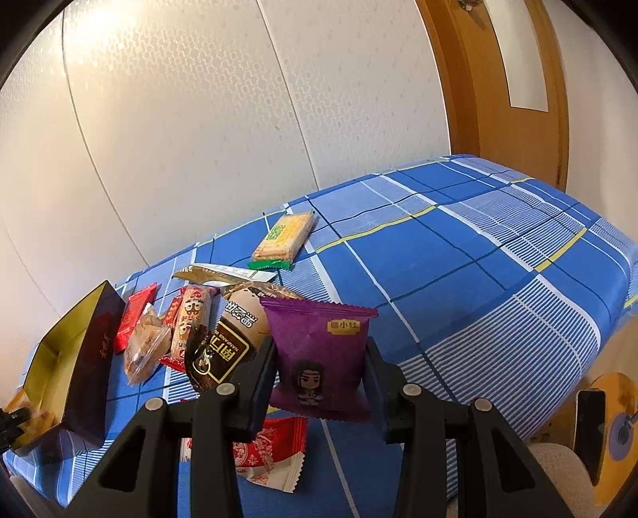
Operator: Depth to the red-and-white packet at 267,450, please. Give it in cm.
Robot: 11.5
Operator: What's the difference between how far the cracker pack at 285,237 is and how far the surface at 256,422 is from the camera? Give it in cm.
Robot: 21.1
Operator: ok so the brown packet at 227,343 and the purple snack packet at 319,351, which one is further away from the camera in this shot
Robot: brown packet
